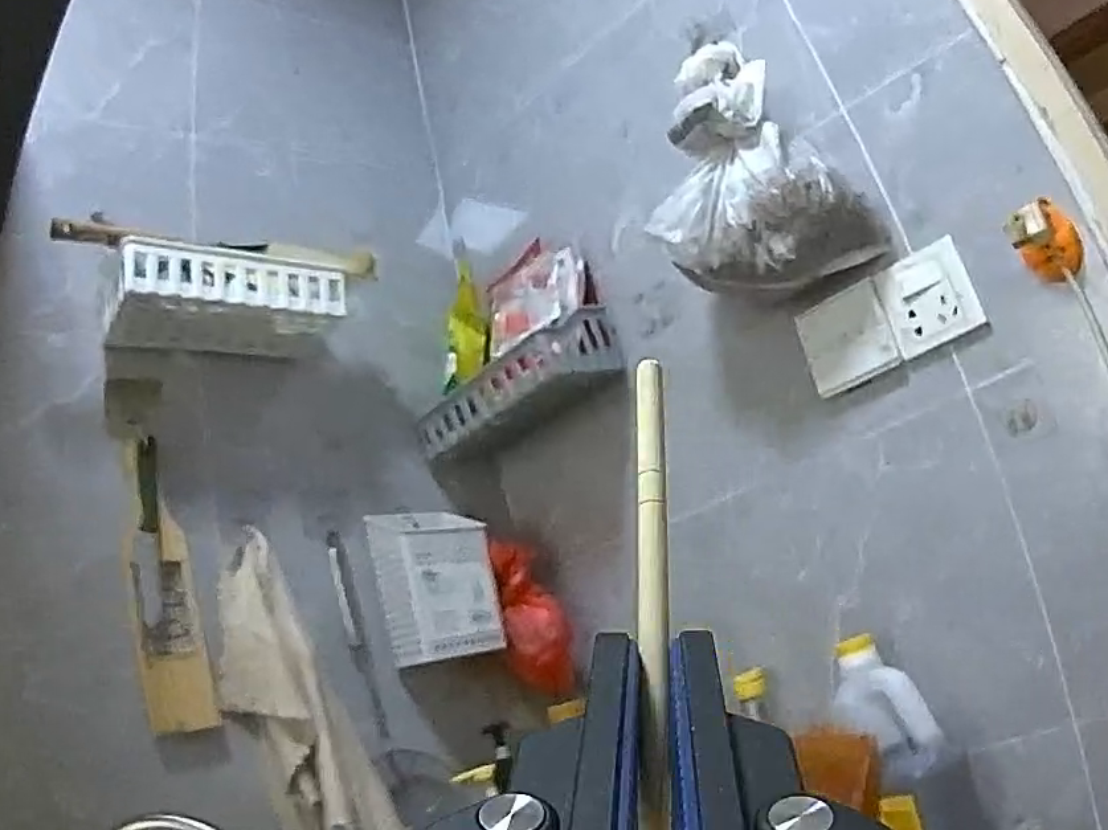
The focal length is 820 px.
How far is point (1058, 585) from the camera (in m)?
0.593
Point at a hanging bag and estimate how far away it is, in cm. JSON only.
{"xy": [756, 199], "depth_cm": 68.2}
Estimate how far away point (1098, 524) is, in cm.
57.4
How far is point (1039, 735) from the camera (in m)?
0.594
